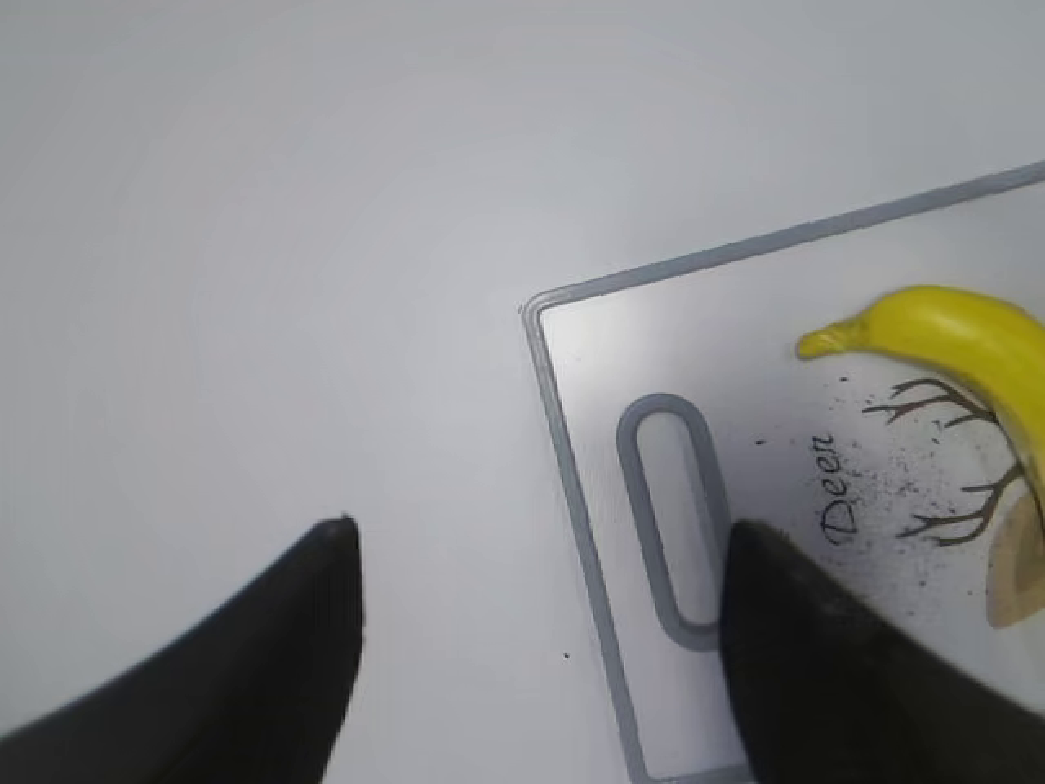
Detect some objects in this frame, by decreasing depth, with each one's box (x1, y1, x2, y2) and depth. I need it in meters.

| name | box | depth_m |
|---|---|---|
| white cutting board | [529, 167, 1045, 781] | 0.341 |
| yellow banana | [797, 286, 1045, 503] | 0.302 |

